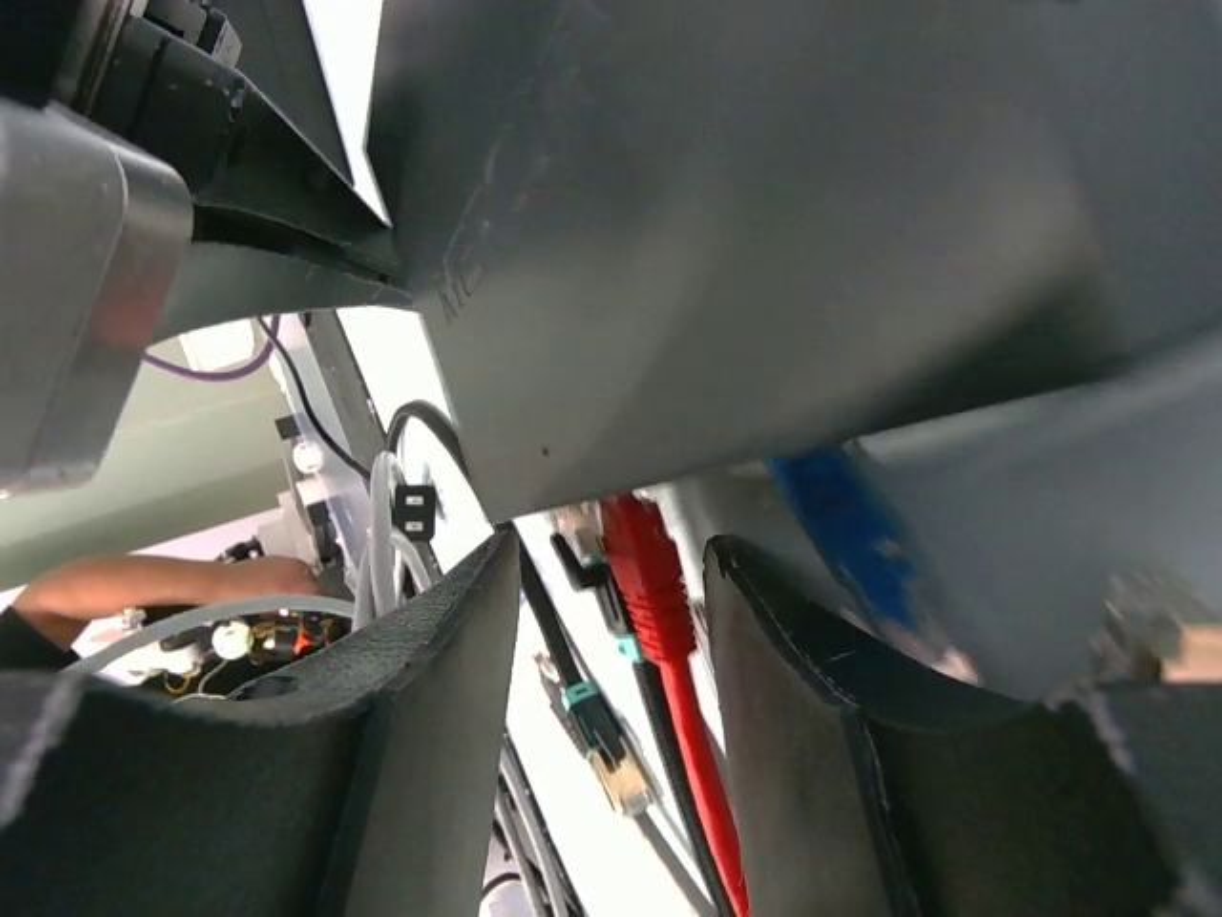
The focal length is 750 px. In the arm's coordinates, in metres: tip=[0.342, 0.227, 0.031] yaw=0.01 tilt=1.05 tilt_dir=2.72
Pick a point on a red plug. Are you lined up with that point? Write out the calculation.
Red plug: pixel (646, 564)
Where the gripper would land, going straight down: (623, 544)
Offset right in the picture: about 0.005 m
Offset up in the picture: about -0.003 m
Picture right, in the arm's axes = (cos(yaw), sin(yaw)) = (cos(0.01), sin(0.01)) = (1.000, 0.010)
Picture up, in the arm's axes = (-sin(yaw), cos(yaw)) = (-0.010, 1.000)
Move = offset right * picture right + offset up * picture up = 0.005 * (1.000, 0.010) + (-0.003) * (-0.010, 1.000) = (0.005, -0.003) m
Goal = tip + move = (0.342, 0.227) + (0.005, -0.003) = (0.347, 0.224) m
Length of the move = sqrt(0.005^2 + (-0.003)^2) = 0.006 m
Lined up (within 0.02 m)? 0.006 < 0.02, so yes
